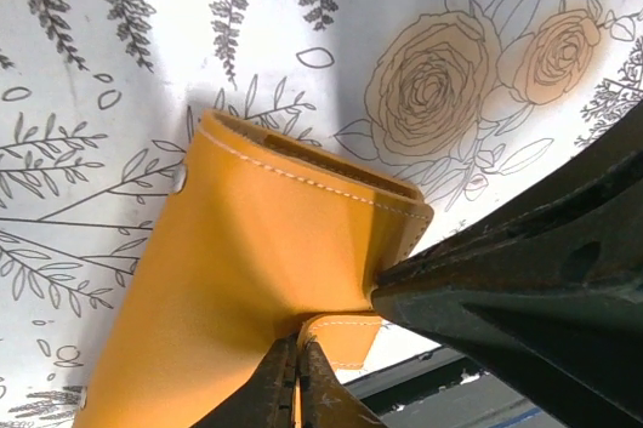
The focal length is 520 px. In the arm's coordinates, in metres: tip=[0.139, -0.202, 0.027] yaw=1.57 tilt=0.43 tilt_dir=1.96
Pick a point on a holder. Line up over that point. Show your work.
Holder: pixel (234, 262)
Spot straight below the gripper: (270, 305)
Gap right in the image ~ -0.014 m
Gap up in the image ~ 0.034 m
Image right, in the arm's axes = (cos(yaw), sin(yaw)) = (cos(1.57), sin(1.57)) = (0.001, 1.000)
Image up, in the arm's axes = (-sin(yaw), cos(yaw)) = (-1.000, 0.001)
Move = gap right * image right + gap up * image up = -0.014 * (0.001, 1.000) + 0.034 * (-1.000, 0.001) = (-0.034, -0.014) m
New position = tip + move = (0.139, -0.202) + (-0.034, -0.014) = (0.105, -0.216) m
Distance to move = sqrt((-0.034)**2 + (-0.014)**2) = 0.037 m
Already lined up (within 0.02 m)? 0.037 >= 0.02, so no
